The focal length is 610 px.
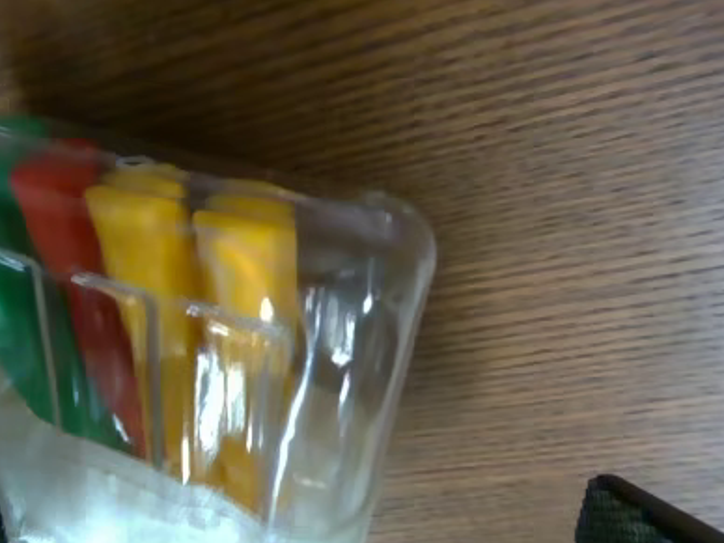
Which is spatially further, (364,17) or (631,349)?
(631,349)

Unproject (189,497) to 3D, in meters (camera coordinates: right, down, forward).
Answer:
(-0.025, 0.033, 0.084)

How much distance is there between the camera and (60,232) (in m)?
0.07

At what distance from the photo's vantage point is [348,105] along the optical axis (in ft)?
0.30

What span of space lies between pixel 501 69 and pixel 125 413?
7.0 cm

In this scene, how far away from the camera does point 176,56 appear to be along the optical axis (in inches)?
3.47

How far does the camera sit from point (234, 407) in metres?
0.08

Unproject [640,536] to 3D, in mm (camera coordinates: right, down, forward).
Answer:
(37, 35, 83)

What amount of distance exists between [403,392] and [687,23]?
0.233ft

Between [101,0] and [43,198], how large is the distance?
0.03m

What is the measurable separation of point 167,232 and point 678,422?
96mm

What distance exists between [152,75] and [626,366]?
3.61 inches

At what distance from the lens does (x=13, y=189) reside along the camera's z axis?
0.240 feet

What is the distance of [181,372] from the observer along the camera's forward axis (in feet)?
0.25

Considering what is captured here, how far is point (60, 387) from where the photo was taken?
0.08m

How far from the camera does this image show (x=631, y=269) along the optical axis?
0.10m

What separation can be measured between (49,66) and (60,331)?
4.2 centimetres

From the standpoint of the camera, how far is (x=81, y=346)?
7.7 centimetres

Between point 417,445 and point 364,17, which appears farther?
point 417,445

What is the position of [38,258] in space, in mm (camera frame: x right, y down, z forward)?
(-41, -2, 74)

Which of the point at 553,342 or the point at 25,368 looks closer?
the point at 25,368
